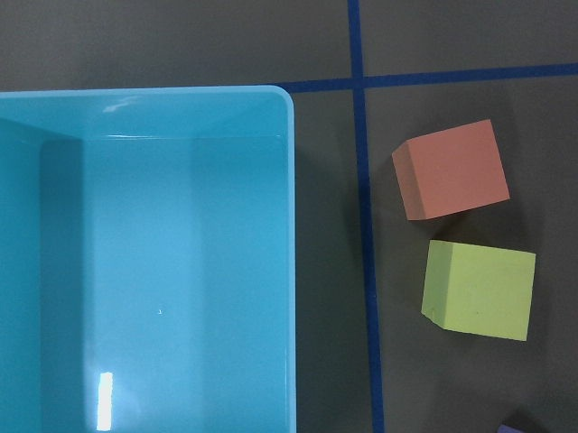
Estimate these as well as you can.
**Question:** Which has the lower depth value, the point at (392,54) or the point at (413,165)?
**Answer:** point at (413,165)

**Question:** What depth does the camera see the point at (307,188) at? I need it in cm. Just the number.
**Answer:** 36.6

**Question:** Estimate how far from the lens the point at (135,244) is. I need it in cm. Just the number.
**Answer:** 36.7

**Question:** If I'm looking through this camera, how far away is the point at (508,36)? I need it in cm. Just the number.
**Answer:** 36.0

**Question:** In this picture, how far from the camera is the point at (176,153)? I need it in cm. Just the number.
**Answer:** 36.7

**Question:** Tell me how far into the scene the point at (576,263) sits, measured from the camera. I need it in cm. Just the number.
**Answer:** 35.6

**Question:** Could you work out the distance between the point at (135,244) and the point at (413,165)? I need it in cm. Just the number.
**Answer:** 24.1

